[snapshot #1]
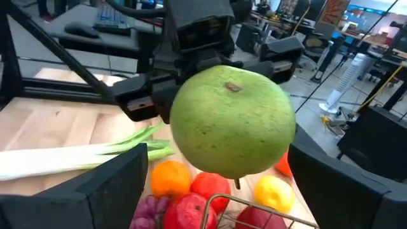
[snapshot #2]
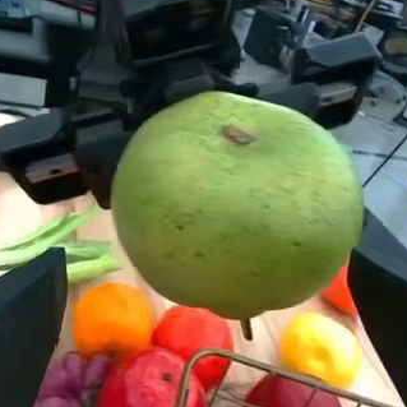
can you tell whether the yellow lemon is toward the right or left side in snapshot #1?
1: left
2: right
2

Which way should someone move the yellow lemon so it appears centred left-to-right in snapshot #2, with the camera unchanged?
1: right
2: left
2

